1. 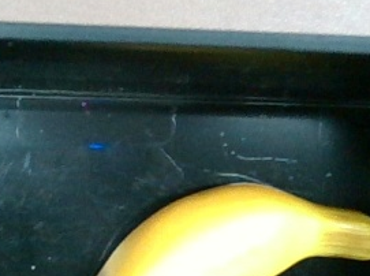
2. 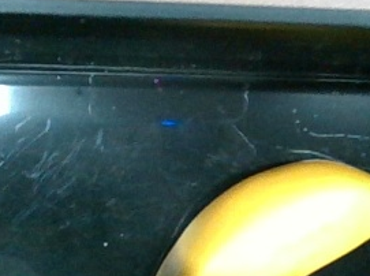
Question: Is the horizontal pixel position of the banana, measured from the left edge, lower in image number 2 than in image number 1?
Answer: No

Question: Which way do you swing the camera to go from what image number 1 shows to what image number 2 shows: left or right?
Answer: Left

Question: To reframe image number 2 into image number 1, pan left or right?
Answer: Right

